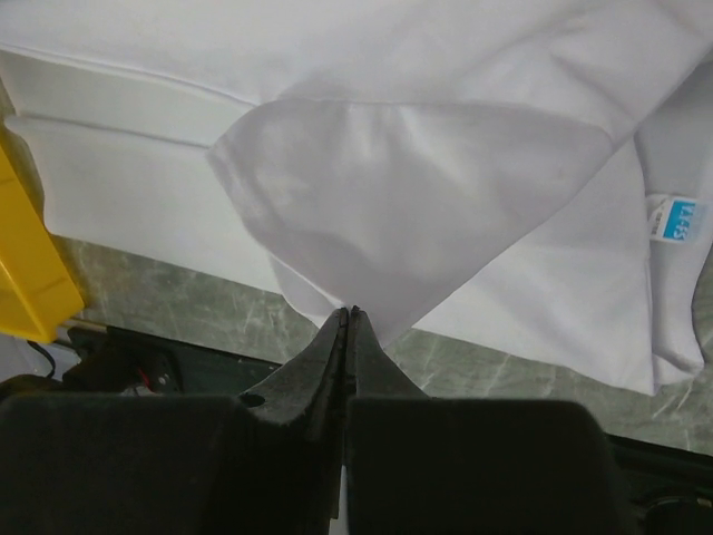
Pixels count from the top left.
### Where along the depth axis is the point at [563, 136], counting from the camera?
21.6 cm

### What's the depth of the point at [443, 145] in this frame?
24.3 cm

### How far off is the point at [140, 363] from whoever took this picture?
54.6 cm

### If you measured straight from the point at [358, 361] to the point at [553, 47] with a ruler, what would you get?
19.0 cm

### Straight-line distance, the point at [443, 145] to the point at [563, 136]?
6.1 cm

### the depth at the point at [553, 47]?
20.7 cm

